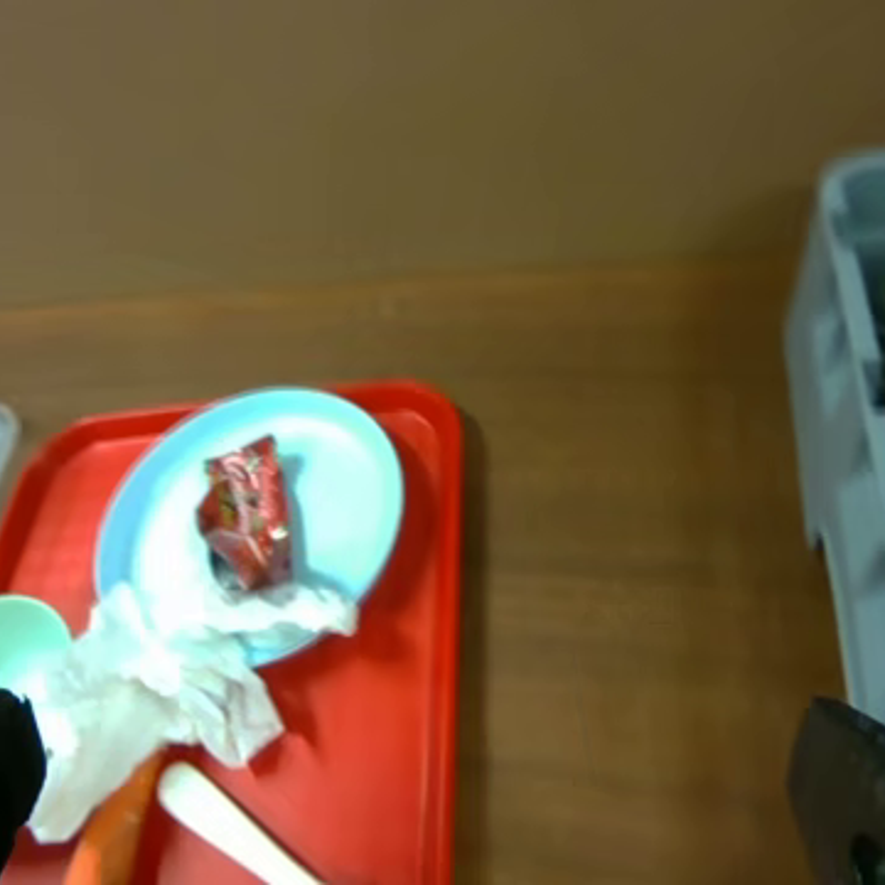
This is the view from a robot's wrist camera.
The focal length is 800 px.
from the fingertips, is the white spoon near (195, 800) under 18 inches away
yes

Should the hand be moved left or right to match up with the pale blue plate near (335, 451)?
left

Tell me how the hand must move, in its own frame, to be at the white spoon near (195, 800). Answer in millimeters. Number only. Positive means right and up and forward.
-100, -235, 195

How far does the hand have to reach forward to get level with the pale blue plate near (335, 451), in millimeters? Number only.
360

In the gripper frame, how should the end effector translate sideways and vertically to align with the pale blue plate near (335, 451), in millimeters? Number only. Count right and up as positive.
-46, -133

